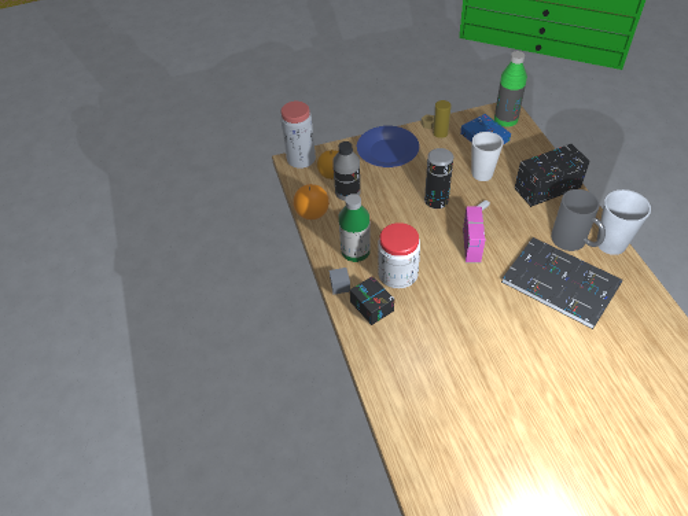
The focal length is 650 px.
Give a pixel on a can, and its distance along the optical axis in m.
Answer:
(438, 177), 1.346 m

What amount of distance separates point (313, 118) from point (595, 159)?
117.1 centimetres

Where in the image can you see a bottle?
(346, 172)

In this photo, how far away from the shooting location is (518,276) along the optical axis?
127.8 centimetres

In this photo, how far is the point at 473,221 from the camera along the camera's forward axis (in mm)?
1297

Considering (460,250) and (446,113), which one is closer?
(460,250)

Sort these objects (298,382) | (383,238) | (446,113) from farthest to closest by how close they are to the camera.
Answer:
(298,382)
(446,113)
(383,238)

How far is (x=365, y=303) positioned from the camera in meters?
1.217

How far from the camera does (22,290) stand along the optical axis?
7.503ft

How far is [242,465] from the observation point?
184.2 cm

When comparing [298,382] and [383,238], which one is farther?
[298,382]

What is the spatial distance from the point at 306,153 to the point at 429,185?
0.299 meters

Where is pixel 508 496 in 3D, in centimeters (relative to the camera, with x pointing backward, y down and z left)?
(-101.9, 37.8, -26.1)

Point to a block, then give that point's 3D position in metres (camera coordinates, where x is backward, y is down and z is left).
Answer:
(339, 280), at (-1.265, 0.044, 0.008)

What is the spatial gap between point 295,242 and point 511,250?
115.7 centimetres

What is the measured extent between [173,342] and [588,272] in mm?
1358

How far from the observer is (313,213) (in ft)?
4.512

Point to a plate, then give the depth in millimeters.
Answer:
[387, 146], 1555 millimeters

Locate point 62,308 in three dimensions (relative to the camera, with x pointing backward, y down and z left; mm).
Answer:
(-2229, 171, 958)

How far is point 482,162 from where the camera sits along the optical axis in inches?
55.99

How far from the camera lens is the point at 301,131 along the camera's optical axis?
1.436 m
